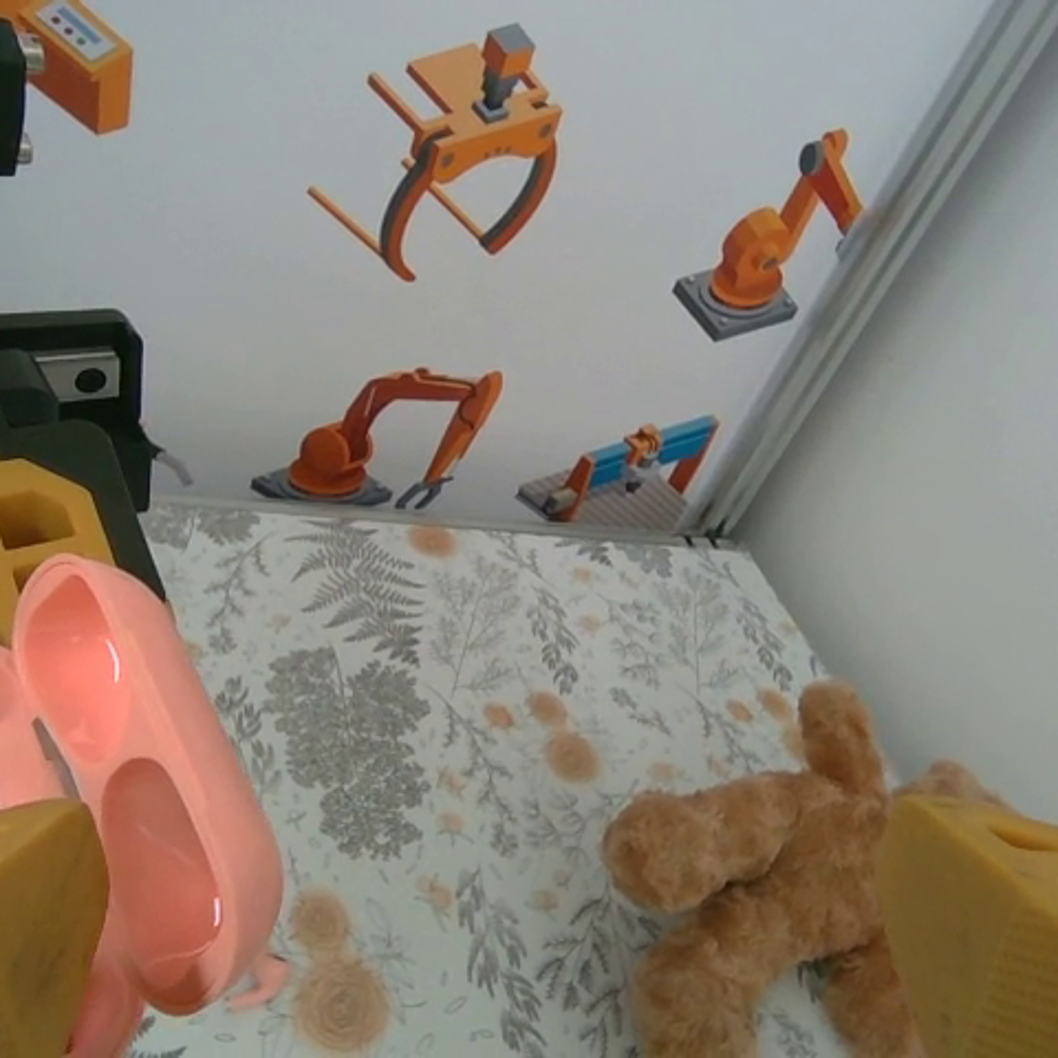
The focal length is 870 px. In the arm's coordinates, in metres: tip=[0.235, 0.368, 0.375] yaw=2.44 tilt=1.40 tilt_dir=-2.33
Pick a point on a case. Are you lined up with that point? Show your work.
Case: pixel (173, 882)
Going straight down, the gripper lands: below the picture
Offset right in the picture ≈ -0.032 m
Offset up in the picture ≈ 0.003 m
Picture right, in the arm's axes = (cos(yaw), sin(yaw)) = (cos(2.44), sin(2.44)) = (-0.764, 0.645)
Picture up, in the arm's axes = (-sin(yaw), cos(yaw)) = (-0.645, -0.764)
Move = offset right · picture right + offset up · picture up = -0.032 · (-0.764, 0.645) + 0.003 · (-0.645, -0.764) = (0.023, -0.023) m
Target = tip + move = (0.235, 0.368) + (0.023, -0.023) = (0.258, 0.345) m
Length of the move = √(0.023² + (-0.023)²) = 0.033 m
Lined up (within 0.02 m)? 0.033 ≥ 0.02, so no
